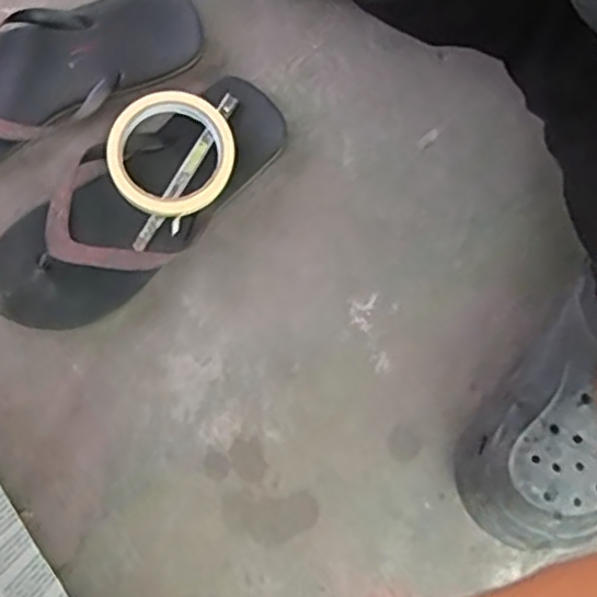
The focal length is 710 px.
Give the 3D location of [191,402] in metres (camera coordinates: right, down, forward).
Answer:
(-0.085, 0.079, 0.562)

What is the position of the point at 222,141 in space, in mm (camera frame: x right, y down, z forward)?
(-59, -122, 542)

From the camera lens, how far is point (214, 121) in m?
0.541

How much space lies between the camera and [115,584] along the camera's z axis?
21.51 inches

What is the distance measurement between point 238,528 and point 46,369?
0.188m

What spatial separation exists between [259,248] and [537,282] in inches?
8.89

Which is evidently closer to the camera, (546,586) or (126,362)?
(546,586)

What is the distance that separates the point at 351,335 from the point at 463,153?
0.182 meters

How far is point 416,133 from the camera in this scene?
61.6 cm

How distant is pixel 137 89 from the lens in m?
0.557

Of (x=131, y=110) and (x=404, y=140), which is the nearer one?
(x=131, y=110)

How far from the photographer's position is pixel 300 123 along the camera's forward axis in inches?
23.48

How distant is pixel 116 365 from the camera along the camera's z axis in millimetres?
554

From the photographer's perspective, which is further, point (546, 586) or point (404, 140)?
point (404, 140)

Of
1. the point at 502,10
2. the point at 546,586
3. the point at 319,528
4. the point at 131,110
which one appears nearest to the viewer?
the point at 546,586

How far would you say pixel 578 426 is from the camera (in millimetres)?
562

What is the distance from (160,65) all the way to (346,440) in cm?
33.3

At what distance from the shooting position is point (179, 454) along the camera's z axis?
1.831 feet

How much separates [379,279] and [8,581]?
34.8 cm

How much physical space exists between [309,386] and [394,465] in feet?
0.282

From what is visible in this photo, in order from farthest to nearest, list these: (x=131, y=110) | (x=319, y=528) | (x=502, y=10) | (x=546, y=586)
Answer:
(x=319, y=528), (x=131, y=110), (x=502, y=10), (x=546, y=586)

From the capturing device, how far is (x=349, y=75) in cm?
60.7

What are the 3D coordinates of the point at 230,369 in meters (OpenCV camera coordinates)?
(-0.056, 0.054, 0.571)
